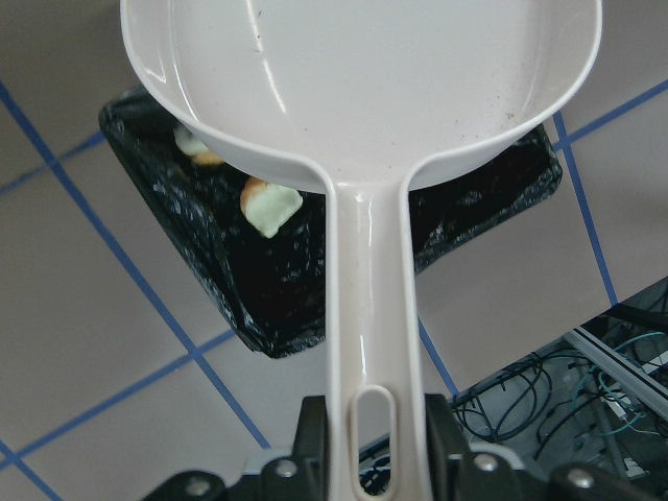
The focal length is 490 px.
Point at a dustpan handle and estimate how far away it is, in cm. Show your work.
Position in the image: (372, 315)
Edges: (328, 343), (418, 341)
Size in the image = sqrt((418 - 328)^2 + (343 - 341)^2) = 90 px
Real size: about 2.8 cm
Depth = focal length * real size / size in the image = 490 * 2.8 / 90 = 15.2 cm
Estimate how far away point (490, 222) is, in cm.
45.7
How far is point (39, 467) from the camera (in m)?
0.560
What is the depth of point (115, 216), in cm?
48.7
